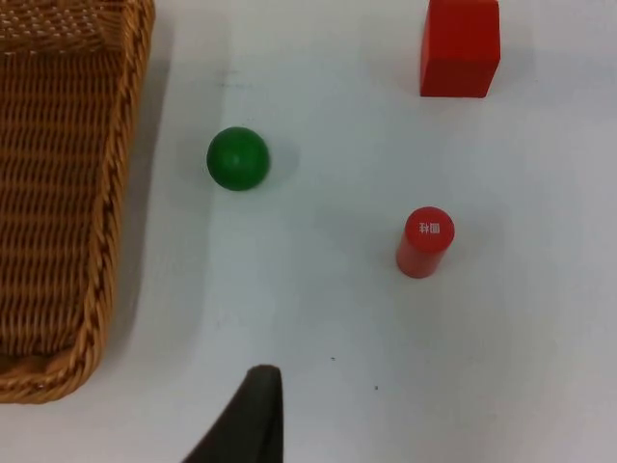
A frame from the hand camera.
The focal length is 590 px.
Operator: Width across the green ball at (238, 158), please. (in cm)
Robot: around 4.3 centimeters
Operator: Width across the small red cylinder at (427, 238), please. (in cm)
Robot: around 2.6 centimeters
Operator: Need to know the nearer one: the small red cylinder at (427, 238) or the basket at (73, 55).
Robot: the small red cylinder
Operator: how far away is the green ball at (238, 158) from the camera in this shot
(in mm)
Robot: around 396 millimeters
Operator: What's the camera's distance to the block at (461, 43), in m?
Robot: around 0.399 meters
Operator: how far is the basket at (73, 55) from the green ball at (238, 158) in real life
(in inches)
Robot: around 6.9 inches
